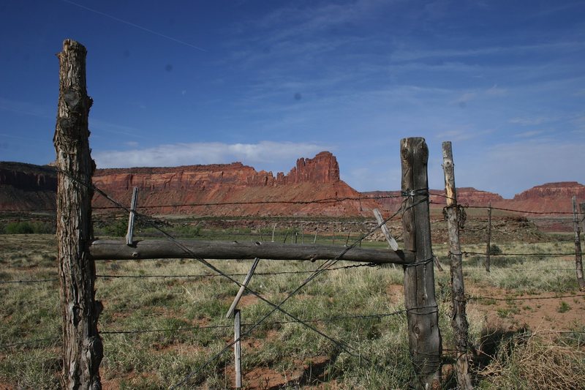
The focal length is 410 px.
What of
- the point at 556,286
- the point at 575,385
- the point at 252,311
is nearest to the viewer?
the point at 575,385

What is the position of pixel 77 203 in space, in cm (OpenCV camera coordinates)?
(-171, 7, 325)

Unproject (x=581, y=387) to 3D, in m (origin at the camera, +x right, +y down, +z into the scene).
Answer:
(2.65, 1.76, 3.75)

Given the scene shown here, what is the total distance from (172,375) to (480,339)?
145 inches

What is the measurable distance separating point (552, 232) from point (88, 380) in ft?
267

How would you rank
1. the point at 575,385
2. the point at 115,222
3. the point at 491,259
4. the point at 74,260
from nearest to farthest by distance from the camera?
the point at 74,260, the point at 575,385, the point at 491,259, the point at 115,222

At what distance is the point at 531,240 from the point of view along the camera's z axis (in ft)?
119

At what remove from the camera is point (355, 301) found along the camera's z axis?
8.17 m

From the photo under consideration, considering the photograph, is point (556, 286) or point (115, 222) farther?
point (115, 222)

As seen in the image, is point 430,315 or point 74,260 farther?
point 430,315

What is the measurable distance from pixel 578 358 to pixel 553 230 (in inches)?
3552

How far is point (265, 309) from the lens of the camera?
24.9 feet

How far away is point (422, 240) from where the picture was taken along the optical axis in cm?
392

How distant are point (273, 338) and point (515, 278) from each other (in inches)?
316

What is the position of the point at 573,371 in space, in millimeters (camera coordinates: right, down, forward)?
(2644, 1657, 3850)

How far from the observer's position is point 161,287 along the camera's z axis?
411 inches

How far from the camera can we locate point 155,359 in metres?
5.22

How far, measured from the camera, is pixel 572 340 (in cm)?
553

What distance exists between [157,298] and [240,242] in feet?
20.9

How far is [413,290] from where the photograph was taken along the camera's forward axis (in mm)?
3949

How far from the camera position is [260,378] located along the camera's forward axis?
16.1ft

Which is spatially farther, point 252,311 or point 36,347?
point 252,311

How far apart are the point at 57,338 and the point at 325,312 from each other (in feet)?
13.8
